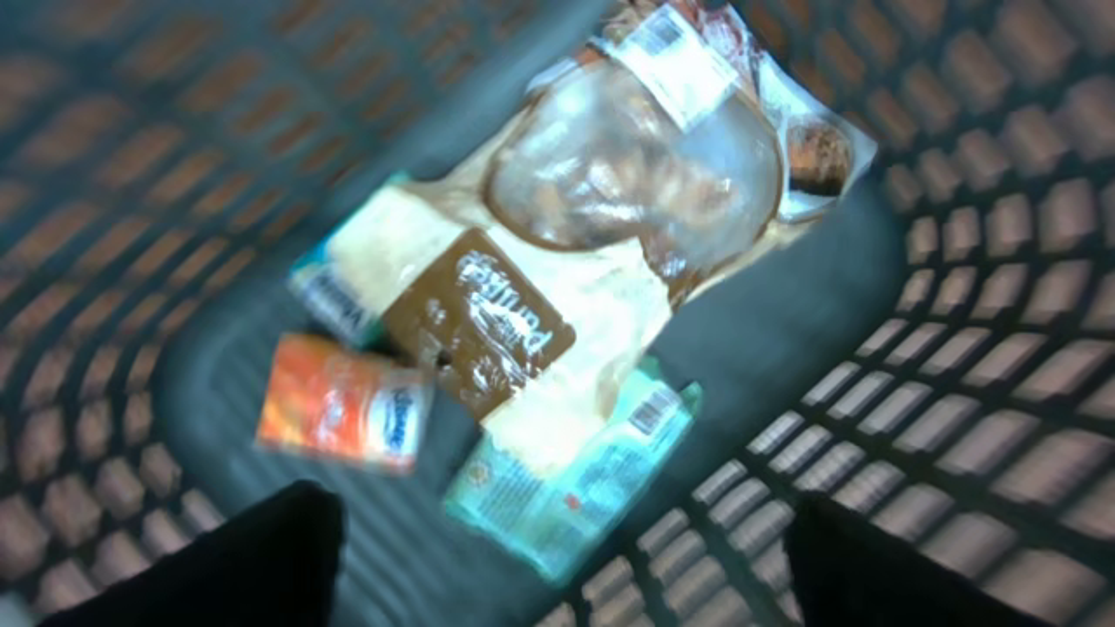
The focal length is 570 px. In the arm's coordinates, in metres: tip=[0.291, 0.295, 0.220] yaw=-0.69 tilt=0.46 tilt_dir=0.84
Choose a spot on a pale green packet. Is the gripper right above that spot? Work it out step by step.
Pale green packet: at (551, 516)
Where the gripper would land: (548, 390)
Offset right in the picture ≈ 0.001 m
Offset up in the picture ≈ -0.061 m
Picture right, in the arm's axes = (cos(yaw), sin(yaw)) = (cos(-0.69), sin(-0.69)) = (0.771, -0.637)
Picture up, in the arm's axes = (-sin(yaw), cos(yaw)) = (0.637, 0.771)
Move = offset right · picture right + offset up · picture up = 0.001 · (0.771, -0.637) + (-0.061) · (0.637, 0.771) = (-0.038, -0.048) m
New position = tip + move = (0.291, 0.295) + (-0.038, -0.048) = (0.253, 0.247) m
Distance to move = √((-0.038)² + (-0.048)²) = 0.061 m
Lined up (within 0.02 m)? 0.061 ≥ 0.02, so no
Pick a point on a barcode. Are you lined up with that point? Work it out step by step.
Barcode: at (659, 406)
Where the gripper would land: (548, 390)
Offset right in the picture ≈ 0.054 m
Offset up in the picture ≈ -0.009 m
Picture right, in the arm's axes = (cos(yaw), sin(yaw)) = (cos(-0.69), sin(-0.69)) = (0.771, -0.637)
Picture up, in the arm's axes = (-sin(yaw), cos(yaw)) = (0.637, 0.771)
Move = offset right · picture right + offset up · picture up = 0.054 · (0.771, -0.637) + (-0.009) · (0.637, 0.771) = (0.036, -0.041) m
New position = tip + move = (0.291, 0.295) + (0.036, -0.041) = (0.327, 0.254) m
Distance to move = √(0.036² + (-0.041)²) = 0.055 m
Lined up (within 0.02 m)? 0.055 ≥ 0.02, so no
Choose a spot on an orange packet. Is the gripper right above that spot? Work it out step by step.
Orange packet: at (345, 403)
Where the gripper would land: (548, 390)
Offset right in the picture ≈ -0.096 m
Offset up in the picture ≈ -0.008 m
Picture right, in the arm's axes = (cos(yaw), sin(yaw)) = (cos(-0.69), sin(-0.69)) = (0.771, -0.637)
Picture up, in the arm's axes = (-sin(yaw), cos(yaw)) = (0.637, 0.771)
Move = offset right · picture right + offset up · picture up = -0.096 · (0.771, -0.637) + (-0.008) · (0.637, 0.771) = (-0.079, 0.055) m
New position = tip + move = (0.291, 0.295) + (-0.079, 0.055) = (0.212, 0.350) m
Distance to move = √((-0.079)² + 0.055²) = 0.096 m
Lined up (within 0.02 m)? 0.096 ≥ 0.02, so no
